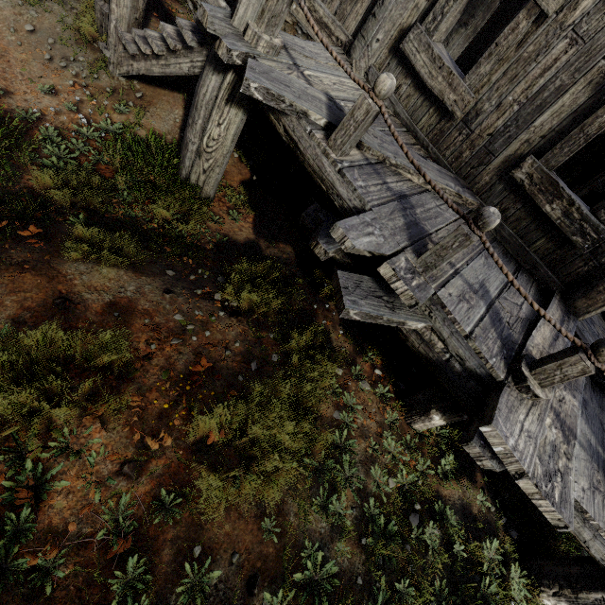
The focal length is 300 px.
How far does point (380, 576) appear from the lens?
107 inches

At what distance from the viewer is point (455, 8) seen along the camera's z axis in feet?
12.8

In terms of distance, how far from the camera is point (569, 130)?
3.62 m

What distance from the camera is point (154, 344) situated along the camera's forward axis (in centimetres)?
281

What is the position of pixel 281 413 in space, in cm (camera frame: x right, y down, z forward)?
(-19, 101, 276)

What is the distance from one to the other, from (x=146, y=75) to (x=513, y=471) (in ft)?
21.8

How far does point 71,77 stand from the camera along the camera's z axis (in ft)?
16.0

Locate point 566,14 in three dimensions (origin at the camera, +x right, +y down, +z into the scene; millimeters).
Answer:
(2932, -3195, 3357)

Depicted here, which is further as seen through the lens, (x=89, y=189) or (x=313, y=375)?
(x=89, y=189)

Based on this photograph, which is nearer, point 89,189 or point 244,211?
point 89,189

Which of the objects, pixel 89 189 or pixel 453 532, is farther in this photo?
pixel 89 189

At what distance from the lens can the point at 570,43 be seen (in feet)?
11.2

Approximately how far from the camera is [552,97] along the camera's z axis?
3623 millimetres

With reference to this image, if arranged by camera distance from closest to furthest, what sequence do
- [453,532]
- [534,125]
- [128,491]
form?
[128,491] < [453,532] < [534,125]

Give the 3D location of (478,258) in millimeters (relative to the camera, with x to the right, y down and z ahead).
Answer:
(2206, -550, 3785)

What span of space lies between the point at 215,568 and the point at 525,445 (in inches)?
103

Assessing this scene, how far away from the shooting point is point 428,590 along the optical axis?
288 cm

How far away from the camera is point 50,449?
2.10 m

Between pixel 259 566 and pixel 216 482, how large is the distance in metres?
0.74

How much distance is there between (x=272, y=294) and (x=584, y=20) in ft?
15.2

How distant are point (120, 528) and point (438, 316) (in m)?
3.09

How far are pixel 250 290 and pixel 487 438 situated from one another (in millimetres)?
2766

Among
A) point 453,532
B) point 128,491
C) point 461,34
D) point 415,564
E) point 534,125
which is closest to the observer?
point 128,491
